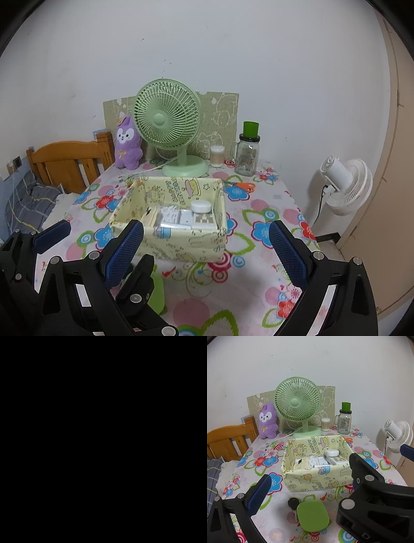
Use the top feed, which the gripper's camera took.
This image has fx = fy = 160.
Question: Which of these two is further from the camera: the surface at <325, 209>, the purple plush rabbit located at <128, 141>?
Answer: The surface at <325, 209>.

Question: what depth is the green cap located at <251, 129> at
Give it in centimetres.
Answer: Around 48.6 centimetres.

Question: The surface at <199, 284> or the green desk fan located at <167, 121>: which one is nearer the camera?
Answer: The surface at <199, 284>.

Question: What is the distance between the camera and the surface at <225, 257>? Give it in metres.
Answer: Around 0.283 metres.

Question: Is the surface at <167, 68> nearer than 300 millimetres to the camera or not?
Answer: No.

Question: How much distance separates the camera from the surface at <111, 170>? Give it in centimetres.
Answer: Around 59.0 centimetres.

